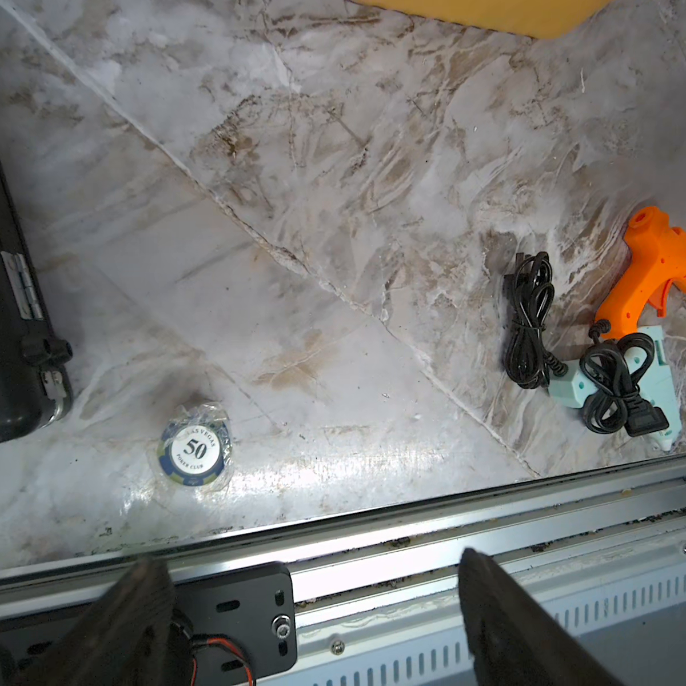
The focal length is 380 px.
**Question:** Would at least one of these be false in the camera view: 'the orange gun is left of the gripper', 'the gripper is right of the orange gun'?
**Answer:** yes

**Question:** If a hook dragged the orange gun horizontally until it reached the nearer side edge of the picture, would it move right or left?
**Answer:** right

